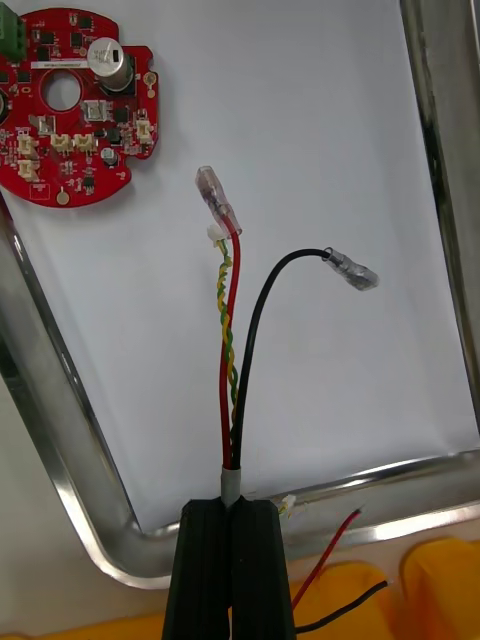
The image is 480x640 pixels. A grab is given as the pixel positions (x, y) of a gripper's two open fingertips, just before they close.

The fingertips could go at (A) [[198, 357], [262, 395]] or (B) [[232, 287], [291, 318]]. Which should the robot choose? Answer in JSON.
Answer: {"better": "B", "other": "misses"}

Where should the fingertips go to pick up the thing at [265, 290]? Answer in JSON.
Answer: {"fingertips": [[240, 287], [287, 316]]}

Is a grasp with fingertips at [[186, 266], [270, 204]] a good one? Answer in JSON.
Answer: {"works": true}

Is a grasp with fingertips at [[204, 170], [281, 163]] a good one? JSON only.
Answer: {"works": false, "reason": "slips"}

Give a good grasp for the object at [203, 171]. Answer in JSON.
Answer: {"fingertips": [[193, 255], [265, 242]]}

